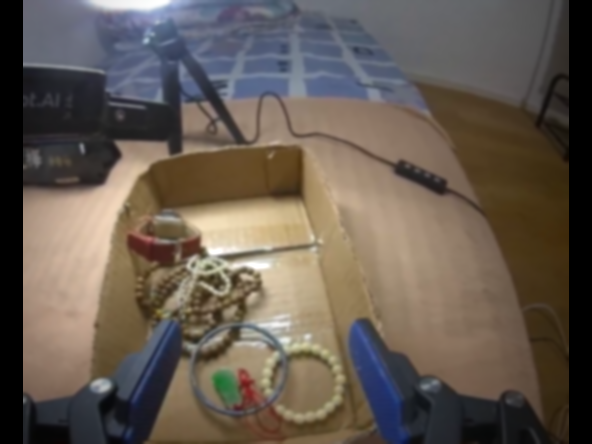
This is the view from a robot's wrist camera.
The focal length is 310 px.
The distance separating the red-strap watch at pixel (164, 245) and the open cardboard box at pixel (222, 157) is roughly 11.4 centimeters.
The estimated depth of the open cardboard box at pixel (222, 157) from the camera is 30.1 centimeters.
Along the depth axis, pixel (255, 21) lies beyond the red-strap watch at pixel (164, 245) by 67.7 centimeters.
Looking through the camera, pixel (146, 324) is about 22.6 centimeters away.
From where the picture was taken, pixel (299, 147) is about 30.3 centimeters away.
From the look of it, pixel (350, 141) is 43.0 centimeters from the camera.
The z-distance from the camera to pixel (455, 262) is 29.1 centimeters.
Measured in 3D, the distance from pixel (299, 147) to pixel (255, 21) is 87.5 centimeters.
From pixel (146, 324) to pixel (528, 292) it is 85.3 centimeters.
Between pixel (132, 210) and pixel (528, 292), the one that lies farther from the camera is pixel (528, 292).
